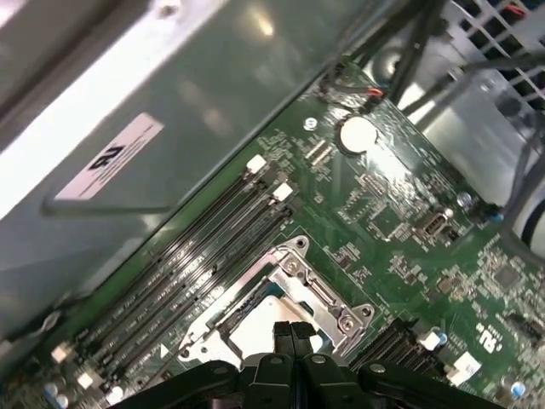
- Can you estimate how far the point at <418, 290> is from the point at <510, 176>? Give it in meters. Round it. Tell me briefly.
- Somewhere around 0.10 metres.
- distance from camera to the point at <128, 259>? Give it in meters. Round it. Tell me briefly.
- Maybe 0.20 metres.
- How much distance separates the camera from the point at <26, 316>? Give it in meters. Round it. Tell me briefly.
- 0.15 metres or so.
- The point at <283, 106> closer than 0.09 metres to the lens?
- No
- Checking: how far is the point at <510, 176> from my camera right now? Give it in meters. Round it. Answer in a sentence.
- I'd estimate 0.21 metres.
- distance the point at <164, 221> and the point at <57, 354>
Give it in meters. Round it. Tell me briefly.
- About 0.09 metres apart.
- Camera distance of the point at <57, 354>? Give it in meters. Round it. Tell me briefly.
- Roughly 0.18 metres from the viewpoint.
